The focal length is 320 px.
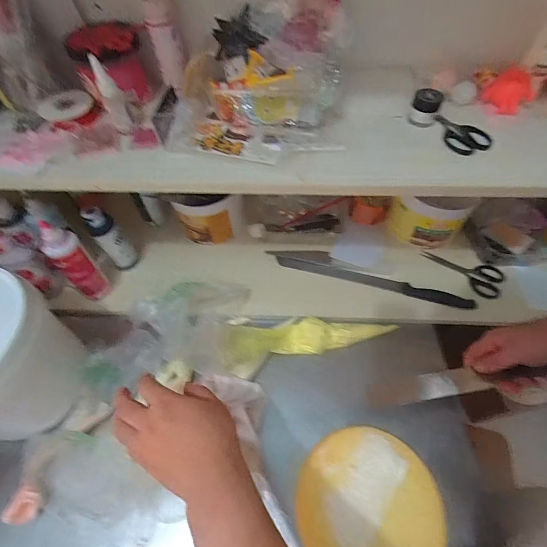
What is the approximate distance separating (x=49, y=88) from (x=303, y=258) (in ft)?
1.627

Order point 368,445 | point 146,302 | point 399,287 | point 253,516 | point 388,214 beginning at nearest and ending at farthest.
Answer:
point 253,516 → point 368,445 → point 146,302 → point 399,287 → point 388,214

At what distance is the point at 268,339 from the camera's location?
0.526 metres

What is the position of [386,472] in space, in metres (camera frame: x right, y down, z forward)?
(0.151, 0.266, 0.443)

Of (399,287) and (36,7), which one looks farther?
(399,287)

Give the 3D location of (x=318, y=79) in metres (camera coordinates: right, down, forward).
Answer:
(0.060, -0.256, 0.412)

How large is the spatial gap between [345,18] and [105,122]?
0.352 m

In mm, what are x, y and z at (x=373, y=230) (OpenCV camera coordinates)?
(212, -93, 675)

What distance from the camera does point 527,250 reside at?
0.625 meters

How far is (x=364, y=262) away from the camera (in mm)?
624

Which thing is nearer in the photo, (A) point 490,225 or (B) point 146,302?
(B) point 146,302

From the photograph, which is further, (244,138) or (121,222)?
(121,222)

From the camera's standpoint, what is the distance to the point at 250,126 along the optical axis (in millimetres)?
434

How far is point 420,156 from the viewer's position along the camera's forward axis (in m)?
0.404

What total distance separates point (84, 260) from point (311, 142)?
0.409m

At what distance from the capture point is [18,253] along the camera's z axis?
528mm

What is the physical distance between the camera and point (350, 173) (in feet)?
1.286

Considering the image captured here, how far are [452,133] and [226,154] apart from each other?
0.307 m

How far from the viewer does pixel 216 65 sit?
0.427 m

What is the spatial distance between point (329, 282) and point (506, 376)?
29.9cm

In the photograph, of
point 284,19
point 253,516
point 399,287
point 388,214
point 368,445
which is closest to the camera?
point 253,516

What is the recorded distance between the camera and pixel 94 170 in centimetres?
41.0

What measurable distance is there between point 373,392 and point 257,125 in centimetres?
40.2
